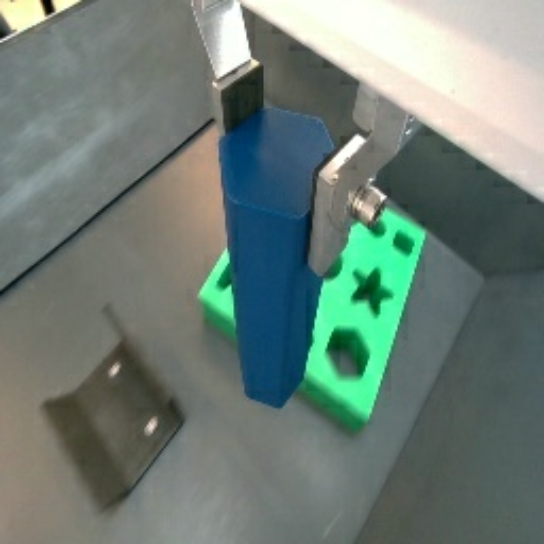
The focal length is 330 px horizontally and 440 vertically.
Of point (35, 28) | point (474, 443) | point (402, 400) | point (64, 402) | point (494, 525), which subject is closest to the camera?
point (494, 525)

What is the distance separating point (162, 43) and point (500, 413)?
0.63 m

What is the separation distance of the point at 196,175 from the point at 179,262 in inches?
5.33

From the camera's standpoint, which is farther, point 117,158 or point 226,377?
point 117,158

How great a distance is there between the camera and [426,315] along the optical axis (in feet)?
1.54

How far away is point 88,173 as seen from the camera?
517 millimetres

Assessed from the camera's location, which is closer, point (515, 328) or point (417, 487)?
point (417, 487)

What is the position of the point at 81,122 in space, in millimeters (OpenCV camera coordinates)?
(-287, -175, 512)

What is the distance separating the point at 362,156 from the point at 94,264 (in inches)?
19.06

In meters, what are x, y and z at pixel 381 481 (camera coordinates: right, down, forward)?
(0.134, 0.182, 0.382)

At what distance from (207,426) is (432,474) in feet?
0.84

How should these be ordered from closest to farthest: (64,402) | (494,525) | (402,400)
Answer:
(494,525), (64,402), (402,400)

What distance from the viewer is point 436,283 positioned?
1.619ft

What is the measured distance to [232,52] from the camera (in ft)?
0.42

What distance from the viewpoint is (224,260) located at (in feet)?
1.44

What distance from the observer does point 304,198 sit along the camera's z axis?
0.12 meters

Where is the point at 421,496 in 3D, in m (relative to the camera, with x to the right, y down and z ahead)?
(0.162, 0.175, 0.342)

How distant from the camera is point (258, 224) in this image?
0.392ft

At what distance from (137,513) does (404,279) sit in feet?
1.26

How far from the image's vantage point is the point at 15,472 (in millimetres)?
376

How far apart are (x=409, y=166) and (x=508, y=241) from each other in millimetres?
157

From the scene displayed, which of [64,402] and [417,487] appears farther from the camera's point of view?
[64,402]

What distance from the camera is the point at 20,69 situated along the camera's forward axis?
46.8cm
